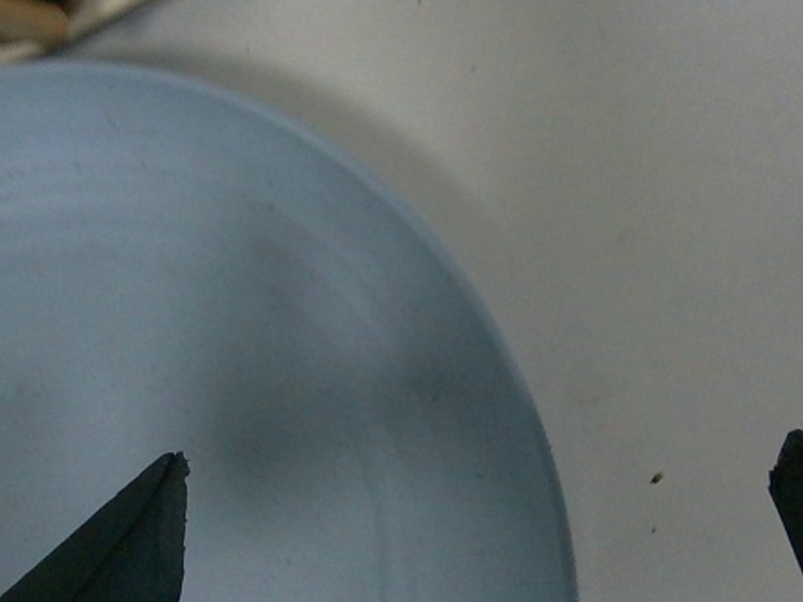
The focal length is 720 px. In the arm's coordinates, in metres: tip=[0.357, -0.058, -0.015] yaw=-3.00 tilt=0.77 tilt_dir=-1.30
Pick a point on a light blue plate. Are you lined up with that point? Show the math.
Light blue plate: at (89, 271)
Going straight down, the gripper lands at: (456, 463)
Gap right in the image ≈ -0.087 m
Gap up in the image ≈ 0.043 m
Image right, in the arm's axes = (cos(yaw), sin(yaw)) = (cos(-3.00), sin(-3.00)) = (-0.990, -0.141)
Image up, in the arm's axes = (-sin(yaw), cos(yaw)) = (0.141, -0.990)
Move = gap right × image right + gap up × image up = -0.087 × (-0.990, -0.141) + 0.043 × (0.141, -0.990) = (0.092, -0.030) m
New position = tip + move = (0.357, -0.058) + (0.092, -0.030) = (0.449, -0.088) m
Distance to move = √(0.092² + (-0.030)²) = 0.097 m
Lined up (within 0.02 m)? 0.097 ≥ 0.02, so no
